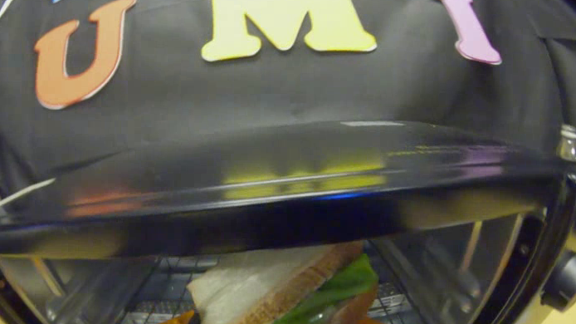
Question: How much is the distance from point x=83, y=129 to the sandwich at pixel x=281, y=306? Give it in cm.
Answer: 55.2

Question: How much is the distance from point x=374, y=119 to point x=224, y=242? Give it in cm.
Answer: 51.4

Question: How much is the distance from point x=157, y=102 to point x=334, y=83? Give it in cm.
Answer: 34.6

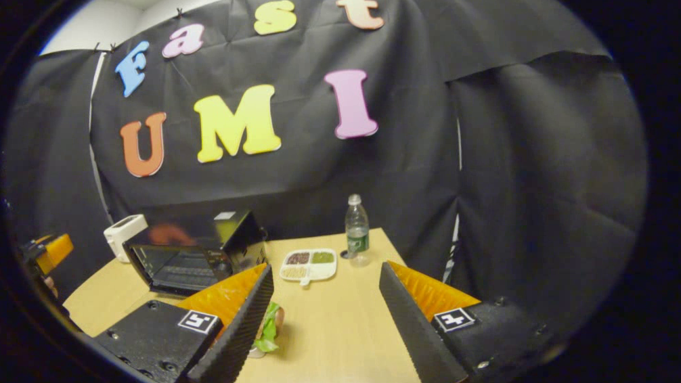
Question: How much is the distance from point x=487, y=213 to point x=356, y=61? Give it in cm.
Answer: 86.8

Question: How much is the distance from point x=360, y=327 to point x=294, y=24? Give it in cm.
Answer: 121.4

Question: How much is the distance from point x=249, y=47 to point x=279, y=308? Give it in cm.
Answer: 103.1

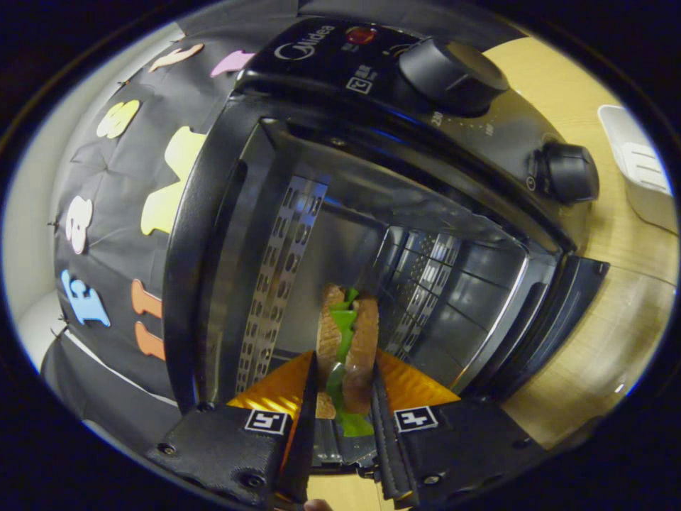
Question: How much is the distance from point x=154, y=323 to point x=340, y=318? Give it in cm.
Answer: 66.0

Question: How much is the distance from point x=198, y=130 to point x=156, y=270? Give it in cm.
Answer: 45.8

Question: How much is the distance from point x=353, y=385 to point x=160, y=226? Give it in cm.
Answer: 64.6

